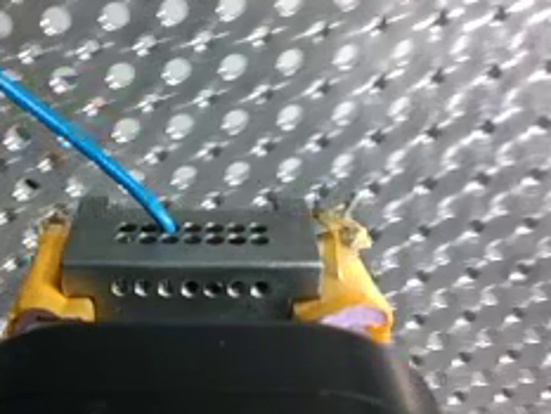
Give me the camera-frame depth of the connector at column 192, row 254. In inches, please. 4.8 inches.
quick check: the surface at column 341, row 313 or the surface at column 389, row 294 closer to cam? The surface at column 341, row 313.
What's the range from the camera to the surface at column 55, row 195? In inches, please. 10.2 inches.
